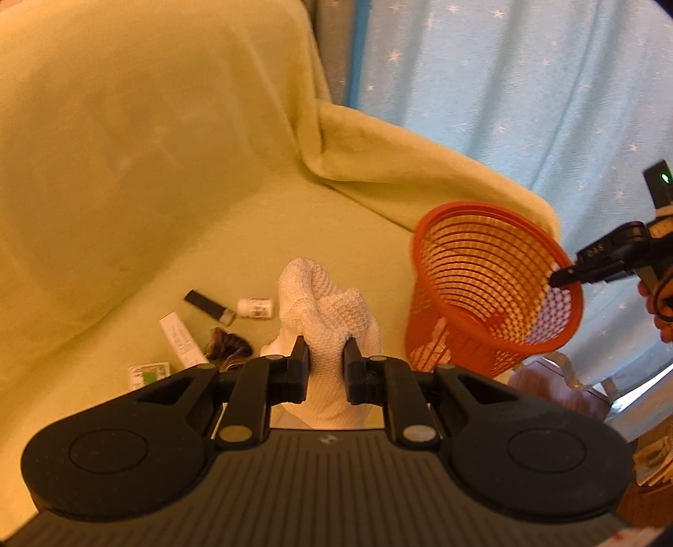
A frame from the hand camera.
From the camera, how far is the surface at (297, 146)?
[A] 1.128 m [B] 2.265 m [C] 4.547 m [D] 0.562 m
[D] 0.562 m
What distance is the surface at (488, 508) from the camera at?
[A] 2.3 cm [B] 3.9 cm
[B] 3.9 cm
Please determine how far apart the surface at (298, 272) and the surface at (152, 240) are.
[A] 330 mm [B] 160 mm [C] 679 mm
[A] 330 mm
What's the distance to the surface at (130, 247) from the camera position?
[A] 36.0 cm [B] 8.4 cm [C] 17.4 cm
[A] 36.0 cm
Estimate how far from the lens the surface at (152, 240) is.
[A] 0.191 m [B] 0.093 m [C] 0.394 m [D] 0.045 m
[C] 0.394 m
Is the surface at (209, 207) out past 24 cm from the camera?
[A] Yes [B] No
[A] Yes
